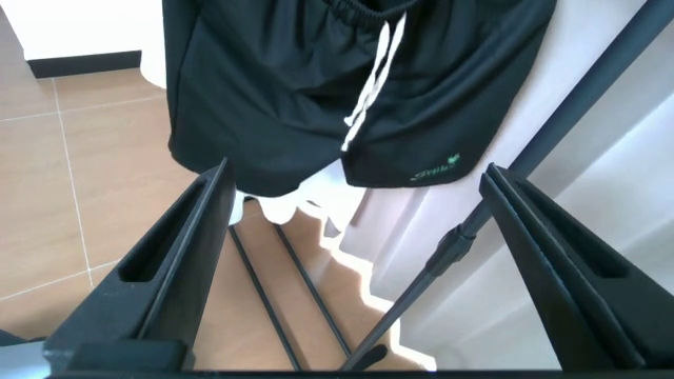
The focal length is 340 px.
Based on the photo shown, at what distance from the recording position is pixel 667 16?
22.3 cm

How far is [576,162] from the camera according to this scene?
1.699 ft

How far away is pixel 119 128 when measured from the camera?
4.803ft

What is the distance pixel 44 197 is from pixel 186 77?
1104 millimetres

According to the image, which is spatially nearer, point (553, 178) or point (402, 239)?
point (553, 178)

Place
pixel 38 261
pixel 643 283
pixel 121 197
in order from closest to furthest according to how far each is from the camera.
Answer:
pixel 643 283, pixel 38 261, pixel 121 197

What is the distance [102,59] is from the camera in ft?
5.189

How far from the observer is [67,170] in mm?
1275

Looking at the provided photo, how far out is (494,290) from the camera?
752 mm

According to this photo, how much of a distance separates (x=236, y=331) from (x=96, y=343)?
1.083 m

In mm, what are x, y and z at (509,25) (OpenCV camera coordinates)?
(221, -202, 422)

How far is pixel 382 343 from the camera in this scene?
1.113 m

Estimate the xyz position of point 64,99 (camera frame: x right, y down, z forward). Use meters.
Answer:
(-1.185, -0.387, 1.495)

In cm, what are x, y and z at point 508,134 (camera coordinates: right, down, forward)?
(32.8, -9.9, 63.4)

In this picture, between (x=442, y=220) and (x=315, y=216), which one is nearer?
(x=442, y=220)

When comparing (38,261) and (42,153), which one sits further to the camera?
(42,153)

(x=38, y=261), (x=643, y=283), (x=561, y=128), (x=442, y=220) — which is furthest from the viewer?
(x=38, y=261)

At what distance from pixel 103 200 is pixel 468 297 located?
124.8 centimetres

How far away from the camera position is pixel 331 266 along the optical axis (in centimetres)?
126.7

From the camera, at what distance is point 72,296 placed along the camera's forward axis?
3.310ft

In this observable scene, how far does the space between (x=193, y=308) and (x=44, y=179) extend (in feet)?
4.932

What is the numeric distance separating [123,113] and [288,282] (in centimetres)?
108.6

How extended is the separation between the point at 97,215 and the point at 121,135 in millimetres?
416
